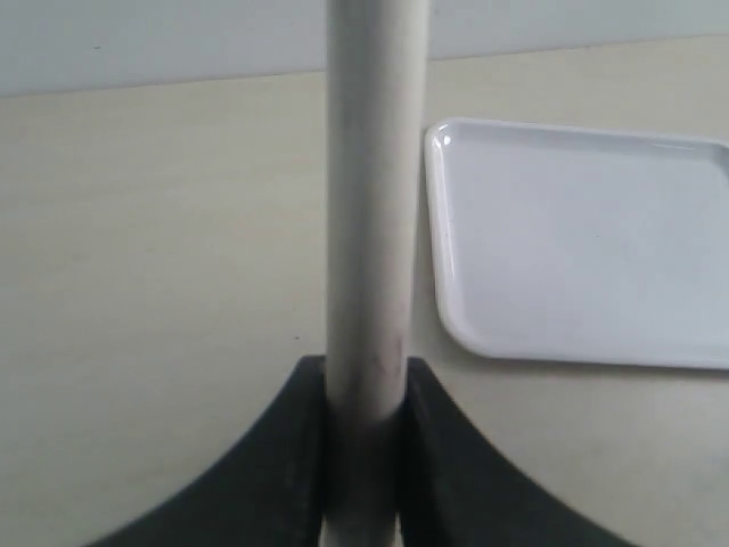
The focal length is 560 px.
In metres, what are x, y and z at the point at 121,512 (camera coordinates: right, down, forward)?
(-0.112, 0.123, 0.265)

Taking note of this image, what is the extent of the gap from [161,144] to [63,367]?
0.165m

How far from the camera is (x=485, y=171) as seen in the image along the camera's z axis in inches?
16.42

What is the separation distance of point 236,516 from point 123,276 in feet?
0.979

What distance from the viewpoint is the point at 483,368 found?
32.8cm

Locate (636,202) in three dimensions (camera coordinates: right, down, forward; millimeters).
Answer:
(203, -34, 418)

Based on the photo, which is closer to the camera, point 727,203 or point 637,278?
point 637,278

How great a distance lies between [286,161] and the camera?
399 millimetres

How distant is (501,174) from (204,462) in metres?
0.278

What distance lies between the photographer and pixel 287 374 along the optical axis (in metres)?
0.311

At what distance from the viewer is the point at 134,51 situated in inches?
15.93

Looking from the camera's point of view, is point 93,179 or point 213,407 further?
point 93,179

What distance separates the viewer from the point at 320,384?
0.098 meters

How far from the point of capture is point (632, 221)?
40.6 cm

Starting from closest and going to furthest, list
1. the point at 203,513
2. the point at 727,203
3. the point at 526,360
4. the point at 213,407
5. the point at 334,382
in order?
the point at 203,513
the point at 334,382
the point at 213,407
the point at 526,360
the point at 727,203

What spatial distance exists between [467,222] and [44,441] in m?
0.276

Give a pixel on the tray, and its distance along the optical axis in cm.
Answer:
(581,244), 38.8 cm

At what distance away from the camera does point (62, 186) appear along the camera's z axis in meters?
0.363
